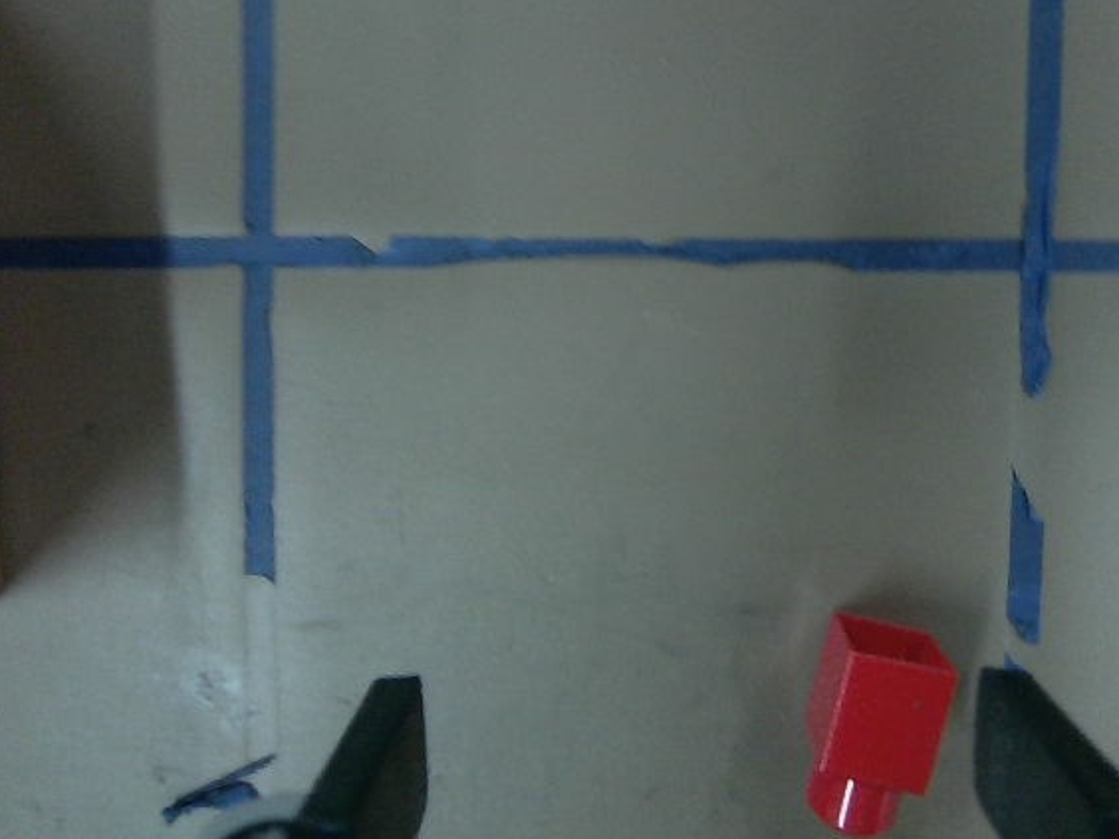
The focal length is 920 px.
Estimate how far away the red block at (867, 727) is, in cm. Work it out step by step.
Actual size ≈ 3.9 cm
Endpoints: (807, 711), (937, 746)
Apparent size = √((937 − 807)² + (746 − 711)²) = 135 px
Depth = focal length × actual size ÷ apparent size = 920 × 3.9 ÷ 135 = 26.6 cm
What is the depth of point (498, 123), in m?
0.280
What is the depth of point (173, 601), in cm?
29.7
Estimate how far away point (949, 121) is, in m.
0.273
